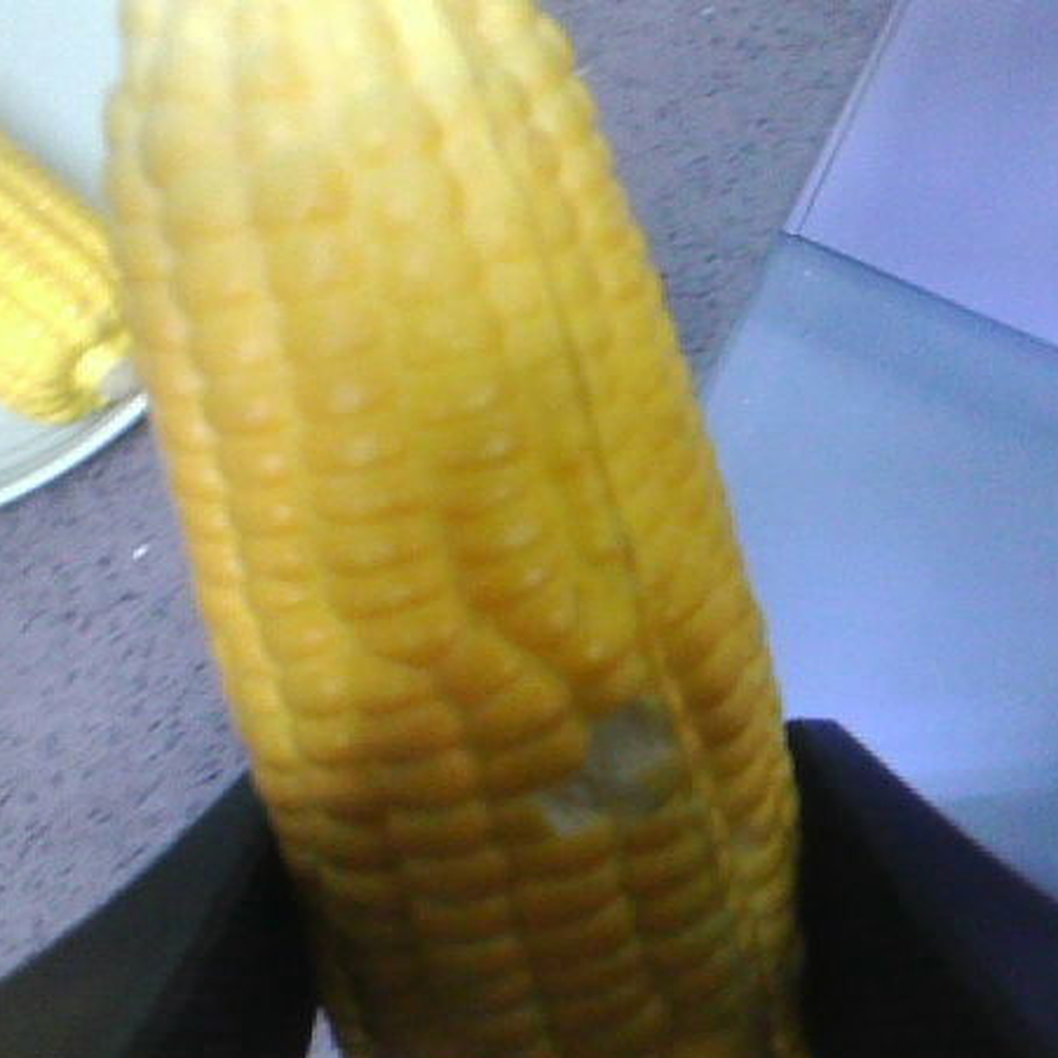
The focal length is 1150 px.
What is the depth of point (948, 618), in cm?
114.6
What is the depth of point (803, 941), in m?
0.079
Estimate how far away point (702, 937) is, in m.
0.091
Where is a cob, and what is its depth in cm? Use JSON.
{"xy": [482, 615], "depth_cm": 8.4}
